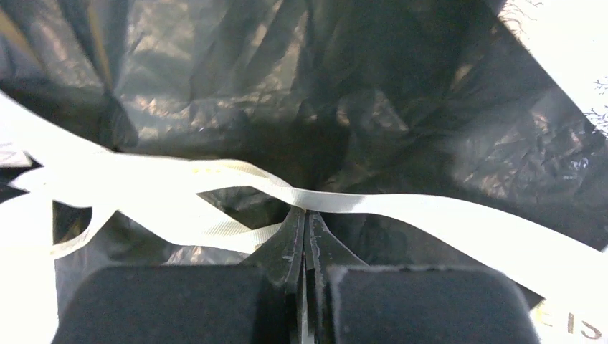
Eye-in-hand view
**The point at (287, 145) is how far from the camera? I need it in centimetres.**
approx. 14.4 centimetres

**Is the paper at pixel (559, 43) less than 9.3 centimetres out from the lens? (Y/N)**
N

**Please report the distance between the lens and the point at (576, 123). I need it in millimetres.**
approx. 121 millimetres

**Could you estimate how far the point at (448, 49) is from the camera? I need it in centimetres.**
approx. 12.5 centimetres

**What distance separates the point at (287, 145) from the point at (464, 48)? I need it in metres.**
approx. 0.084 metres

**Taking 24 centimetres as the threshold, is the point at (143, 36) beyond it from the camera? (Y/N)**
N

